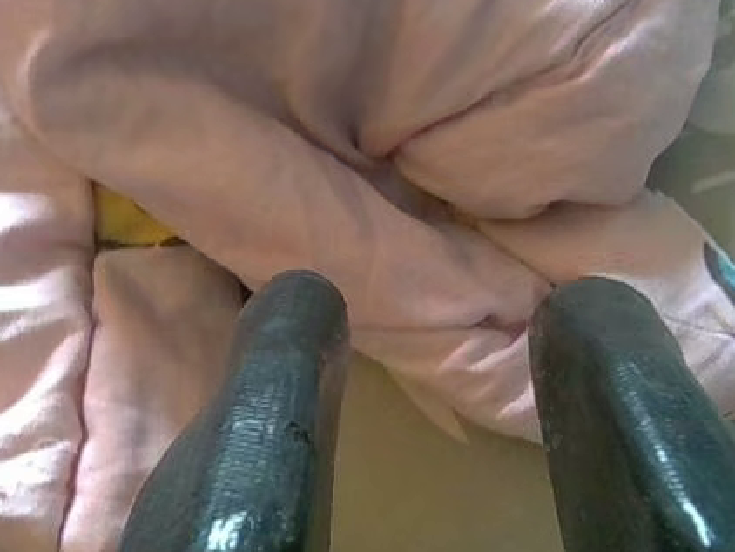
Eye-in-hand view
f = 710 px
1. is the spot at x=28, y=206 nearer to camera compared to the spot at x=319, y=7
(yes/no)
No
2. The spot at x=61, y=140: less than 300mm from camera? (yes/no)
Yes
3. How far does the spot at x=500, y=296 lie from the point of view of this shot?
Depth: 198mm.
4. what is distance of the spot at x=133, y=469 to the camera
Estimated at 190mm.
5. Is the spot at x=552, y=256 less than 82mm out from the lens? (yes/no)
No
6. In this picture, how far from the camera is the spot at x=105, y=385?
Approximately 196mm.
